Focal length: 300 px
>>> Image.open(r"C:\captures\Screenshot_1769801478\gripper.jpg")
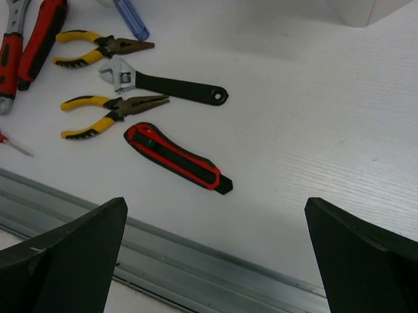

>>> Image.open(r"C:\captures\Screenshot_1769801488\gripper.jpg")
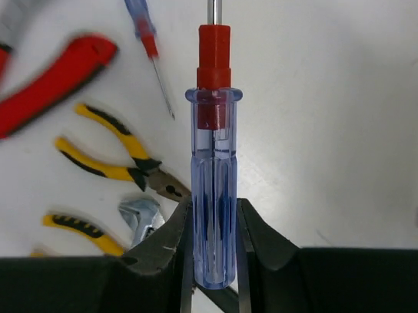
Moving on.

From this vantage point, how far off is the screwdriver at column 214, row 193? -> 122 millimeters.
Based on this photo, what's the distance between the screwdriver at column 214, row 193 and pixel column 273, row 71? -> 213 millimeters.
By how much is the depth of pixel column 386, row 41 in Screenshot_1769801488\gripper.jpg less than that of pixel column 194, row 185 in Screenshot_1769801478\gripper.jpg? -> 72 millimeters.
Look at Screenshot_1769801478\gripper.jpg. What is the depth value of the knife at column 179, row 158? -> 367 millimeters.
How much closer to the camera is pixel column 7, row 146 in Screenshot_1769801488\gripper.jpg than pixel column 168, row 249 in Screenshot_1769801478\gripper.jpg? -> 71 millimeters.
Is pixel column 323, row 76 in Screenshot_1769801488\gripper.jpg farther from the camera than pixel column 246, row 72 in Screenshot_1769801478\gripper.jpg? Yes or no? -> No.
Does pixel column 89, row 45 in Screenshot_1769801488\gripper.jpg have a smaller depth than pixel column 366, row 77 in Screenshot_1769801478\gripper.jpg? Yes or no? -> Yes.
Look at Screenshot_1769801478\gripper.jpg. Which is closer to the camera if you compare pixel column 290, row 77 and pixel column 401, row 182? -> Pixel column 401, row 182.
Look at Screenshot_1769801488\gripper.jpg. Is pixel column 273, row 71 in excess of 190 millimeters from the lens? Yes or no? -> Yes.
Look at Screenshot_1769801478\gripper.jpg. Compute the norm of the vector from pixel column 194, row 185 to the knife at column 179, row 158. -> 38 millimeters.
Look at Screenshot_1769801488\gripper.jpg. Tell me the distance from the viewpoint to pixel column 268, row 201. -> 308 millimeters.
